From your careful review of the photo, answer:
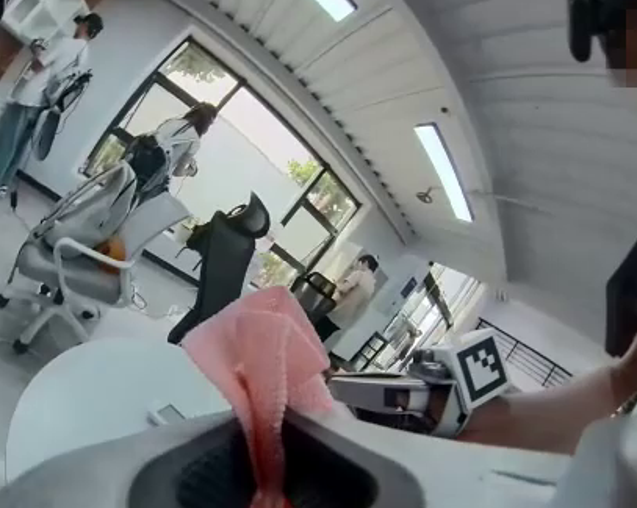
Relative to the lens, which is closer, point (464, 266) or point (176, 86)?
point (176, 86)

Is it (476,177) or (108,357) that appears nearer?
(108,357)

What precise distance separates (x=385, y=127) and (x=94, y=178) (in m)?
2.897

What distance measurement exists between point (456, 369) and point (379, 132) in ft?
10.468

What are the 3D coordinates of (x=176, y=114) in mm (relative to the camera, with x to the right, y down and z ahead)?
(-1582, -1739, 2368)

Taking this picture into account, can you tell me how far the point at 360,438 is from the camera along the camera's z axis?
6.5 centimetres

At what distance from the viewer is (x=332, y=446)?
0.201 ft

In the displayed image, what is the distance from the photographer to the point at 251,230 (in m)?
1.128

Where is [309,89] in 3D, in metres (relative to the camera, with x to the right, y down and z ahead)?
(-0.042, -2.125, 2.870)

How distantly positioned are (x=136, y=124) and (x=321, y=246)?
3087 mm

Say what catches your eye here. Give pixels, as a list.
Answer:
- cloth (273,350)

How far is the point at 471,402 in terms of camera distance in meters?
0.195

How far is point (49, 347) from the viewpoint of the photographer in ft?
1.909

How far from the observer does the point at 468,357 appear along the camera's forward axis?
215mm

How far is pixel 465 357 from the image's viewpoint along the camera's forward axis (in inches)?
8.48

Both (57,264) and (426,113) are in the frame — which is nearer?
(57,264)

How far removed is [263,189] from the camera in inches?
126.66

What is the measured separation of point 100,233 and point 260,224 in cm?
73.4
